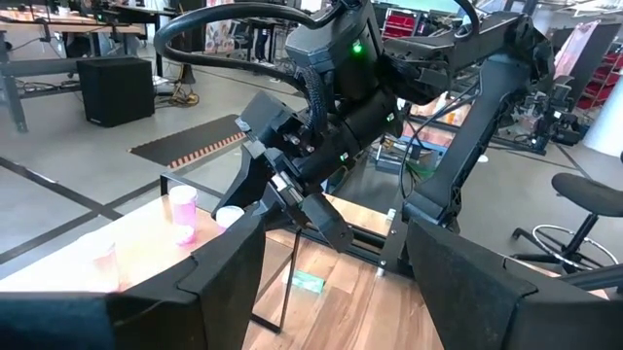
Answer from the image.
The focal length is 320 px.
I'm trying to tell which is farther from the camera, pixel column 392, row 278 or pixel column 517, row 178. pixel column 517, row 178
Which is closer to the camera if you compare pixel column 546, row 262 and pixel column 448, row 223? pixel column 448, row 223
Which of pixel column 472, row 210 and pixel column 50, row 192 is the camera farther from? pixel column 472, row 210
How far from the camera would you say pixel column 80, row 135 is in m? 2.73 meters
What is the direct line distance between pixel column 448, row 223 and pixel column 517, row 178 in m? 3.25 meters
